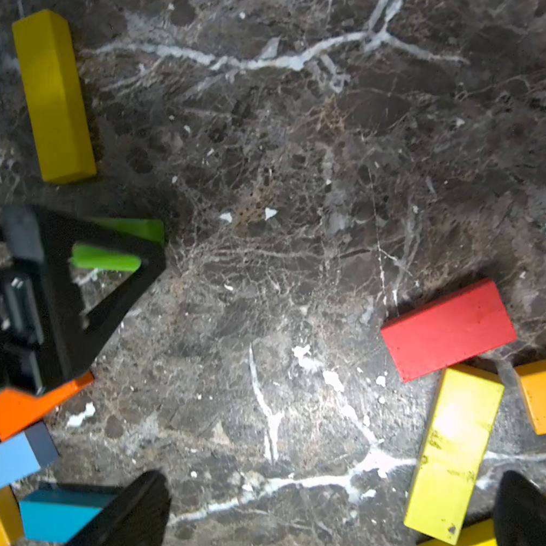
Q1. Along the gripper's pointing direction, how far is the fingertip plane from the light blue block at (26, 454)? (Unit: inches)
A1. The light blue block at (26, 454) is 4.6 in ahead.

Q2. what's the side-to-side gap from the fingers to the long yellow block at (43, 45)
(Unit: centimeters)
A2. 17.3 cm to the left, more or less.

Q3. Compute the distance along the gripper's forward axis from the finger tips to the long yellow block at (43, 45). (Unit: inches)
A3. 7.4 in forward.

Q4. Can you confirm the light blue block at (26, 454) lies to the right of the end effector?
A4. no

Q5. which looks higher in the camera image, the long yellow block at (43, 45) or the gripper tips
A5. In the camera image, the long yellow block at (43, 45) appears higher than the gripper tips.

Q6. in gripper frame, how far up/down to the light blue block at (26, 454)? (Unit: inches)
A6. The up/down move of the end effector in its own frame that lines it up with the light blue block at (26, 454) is 5.4 in down.

